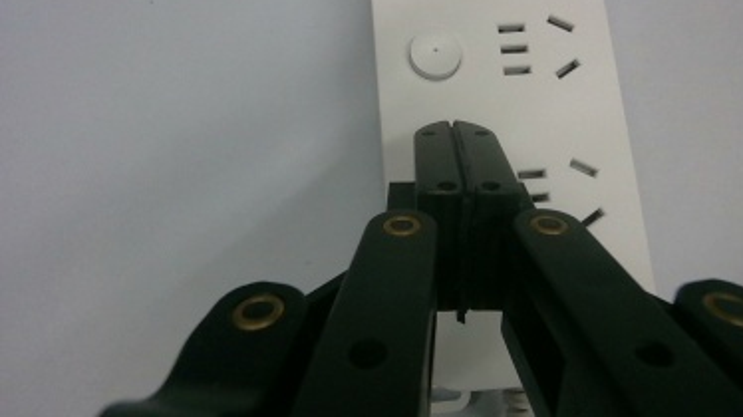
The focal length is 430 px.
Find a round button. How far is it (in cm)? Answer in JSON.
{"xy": [434, 48], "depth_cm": 12.6}
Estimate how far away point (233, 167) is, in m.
0.146
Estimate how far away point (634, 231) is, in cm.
11.9
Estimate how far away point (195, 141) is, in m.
0.147
